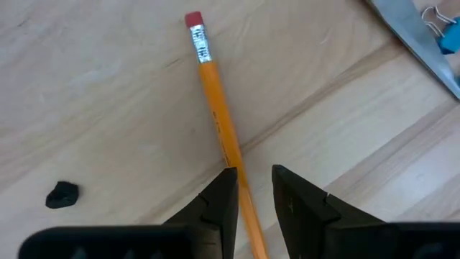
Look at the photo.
**open gripper how much for the black crumb?**
13 millimeters

**Find the depth of the black crumb.
(1) 61 millimeters
(2) 35 millimeters
(3) 106 millimeters
(4) 20 millimeters**
(3) 106 millimeters

**How much distance separates the camera from the pencil?
(1) 182 millimeters
(2) 106 millimeters**
(2) 106 millimeters

